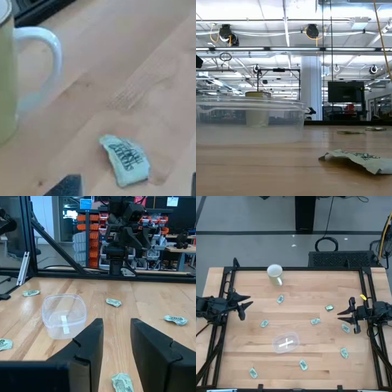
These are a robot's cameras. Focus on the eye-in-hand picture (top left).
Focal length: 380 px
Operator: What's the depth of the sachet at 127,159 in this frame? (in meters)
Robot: roughly 0.321 m
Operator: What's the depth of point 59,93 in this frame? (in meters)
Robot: roughly 0.403 m
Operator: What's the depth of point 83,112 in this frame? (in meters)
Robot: roughly 0.379 m
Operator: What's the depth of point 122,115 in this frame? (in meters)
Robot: roughly 0.375 m
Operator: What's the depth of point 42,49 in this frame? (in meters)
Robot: roughly 0.468 m
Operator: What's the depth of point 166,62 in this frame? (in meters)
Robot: roughly 0.448 m
